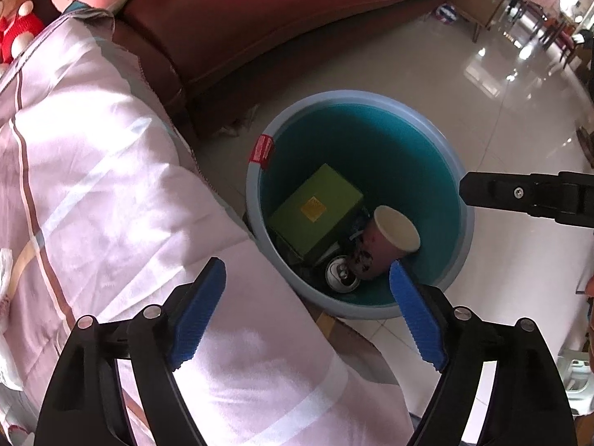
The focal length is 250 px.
Actual length of the pink paper cup at (x=390, y=237), please.
Options: 0.050 meters | 0.098 meters | 0.194 meters
0.098 meters
i need the depth for the teal bin at (x=385, y=149)
Options: 1.527 meters | 0.701 meters | 0.322 meters | 3.326 meters
0.322 meters
